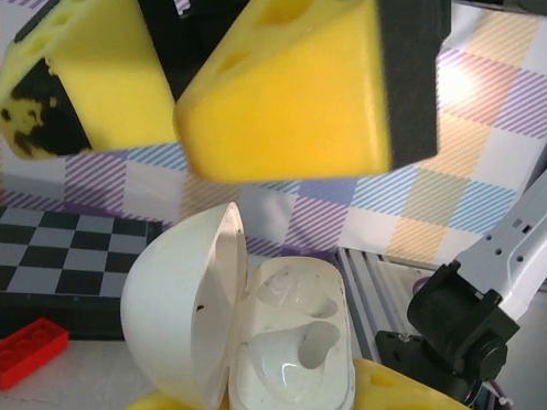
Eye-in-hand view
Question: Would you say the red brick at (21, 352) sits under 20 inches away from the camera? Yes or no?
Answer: yes

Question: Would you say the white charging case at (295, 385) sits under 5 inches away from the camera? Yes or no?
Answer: yes

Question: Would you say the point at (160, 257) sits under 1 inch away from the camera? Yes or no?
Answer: no

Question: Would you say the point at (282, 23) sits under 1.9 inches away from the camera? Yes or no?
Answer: no

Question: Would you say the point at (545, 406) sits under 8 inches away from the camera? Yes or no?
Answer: no

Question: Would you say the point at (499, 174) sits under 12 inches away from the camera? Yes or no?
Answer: no

